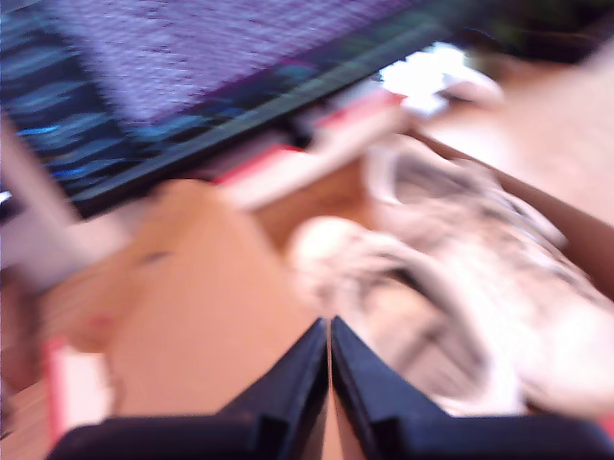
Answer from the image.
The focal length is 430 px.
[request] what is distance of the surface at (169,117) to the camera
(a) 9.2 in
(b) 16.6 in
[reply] b
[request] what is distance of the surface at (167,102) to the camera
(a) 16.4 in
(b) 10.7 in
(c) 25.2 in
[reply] a
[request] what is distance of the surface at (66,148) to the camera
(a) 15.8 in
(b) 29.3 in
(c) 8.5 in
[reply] a
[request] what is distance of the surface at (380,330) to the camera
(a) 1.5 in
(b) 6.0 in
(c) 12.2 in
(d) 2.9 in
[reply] c
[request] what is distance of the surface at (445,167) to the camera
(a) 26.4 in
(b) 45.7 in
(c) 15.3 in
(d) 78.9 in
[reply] c
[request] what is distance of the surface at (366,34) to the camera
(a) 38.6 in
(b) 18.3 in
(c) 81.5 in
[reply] b
